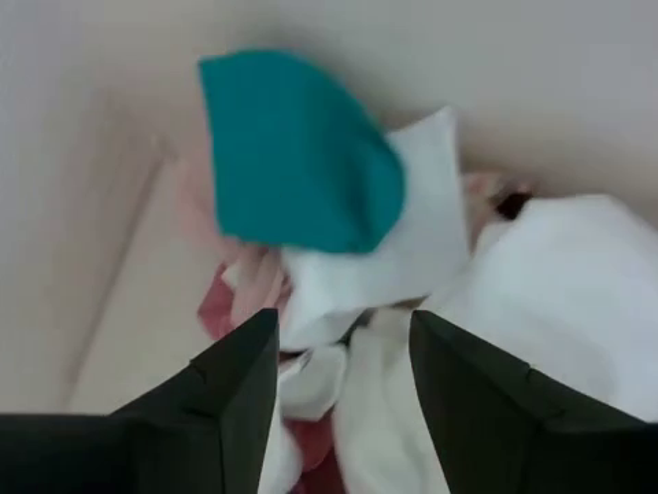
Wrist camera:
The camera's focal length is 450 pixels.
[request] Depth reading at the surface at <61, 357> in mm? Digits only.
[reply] 283
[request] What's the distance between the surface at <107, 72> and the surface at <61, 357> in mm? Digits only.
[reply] 184
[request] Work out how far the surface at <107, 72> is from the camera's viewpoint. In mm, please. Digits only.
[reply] 243
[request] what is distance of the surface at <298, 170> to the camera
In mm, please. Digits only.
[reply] 187
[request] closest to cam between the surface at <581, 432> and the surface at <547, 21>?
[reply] surface at <581, 432>
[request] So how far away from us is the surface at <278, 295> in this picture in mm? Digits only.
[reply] 208
